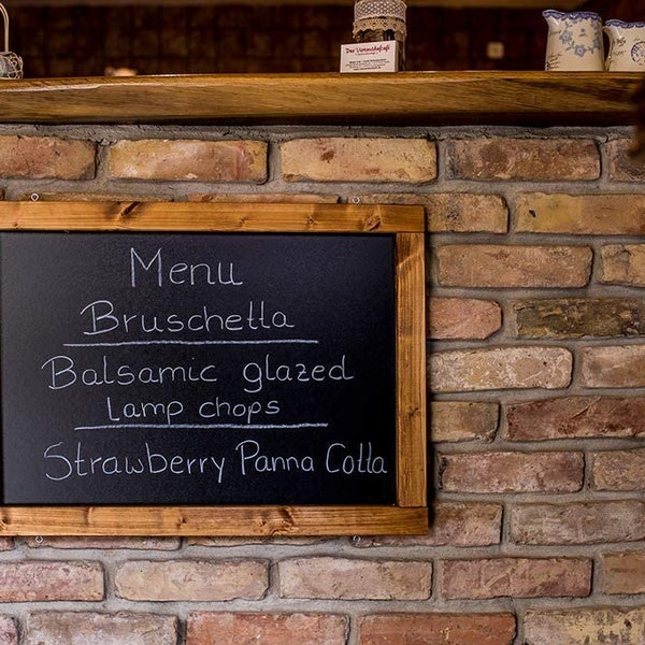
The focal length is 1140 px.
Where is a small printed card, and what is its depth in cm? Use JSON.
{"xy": [369, 57], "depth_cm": 169.7}
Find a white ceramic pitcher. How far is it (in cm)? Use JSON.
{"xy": [574, 41], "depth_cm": 171.3}
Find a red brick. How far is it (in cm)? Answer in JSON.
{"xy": [266, 629], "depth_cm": 181.0}
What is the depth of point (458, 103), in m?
1.708
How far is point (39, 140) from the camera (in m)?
1.794
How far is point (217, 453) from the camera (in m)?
1.792
